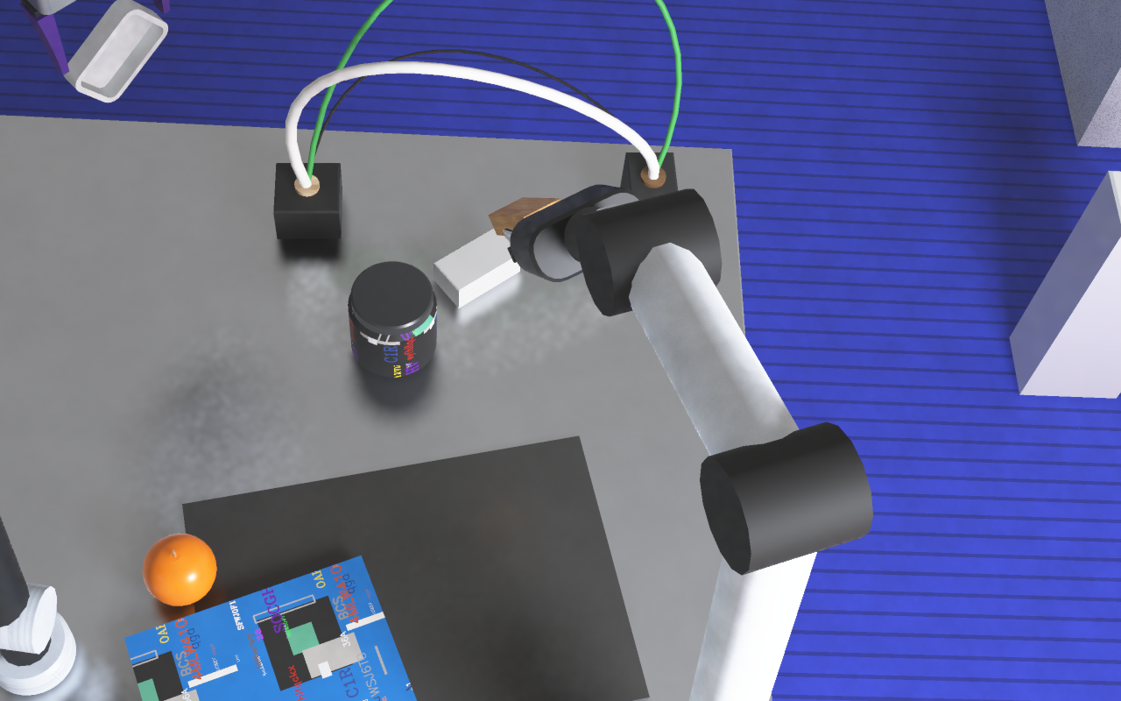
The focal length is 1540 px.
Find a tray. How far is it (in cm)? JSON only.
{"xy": [116, 50], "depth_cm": 141.8}
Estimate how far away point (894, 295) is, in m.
2.756
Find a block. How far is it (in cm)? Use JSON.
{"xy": [475, 268], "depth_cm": 163.8}
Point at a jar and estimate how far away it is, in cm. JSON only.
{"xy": [392, 319], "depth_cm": 152.5}
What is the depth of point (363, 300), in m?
1.535
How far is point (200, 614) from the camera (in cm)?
142.6
